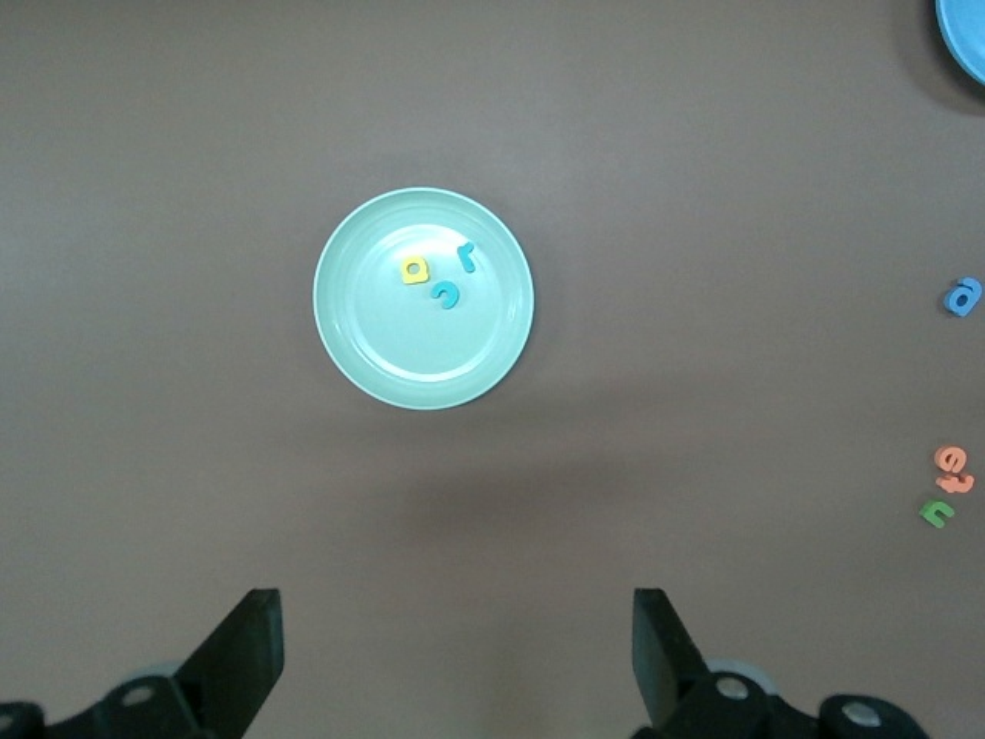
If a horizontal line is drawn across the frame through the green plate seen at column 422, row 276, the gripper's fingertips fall below it.
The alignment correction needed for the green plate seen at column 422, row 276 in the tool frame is 6cm to the left and 12cm up.
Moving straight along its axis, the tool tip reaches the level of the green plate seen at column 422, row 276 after 39cm.
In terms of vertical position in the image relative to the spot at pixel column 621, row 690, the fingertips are further up.
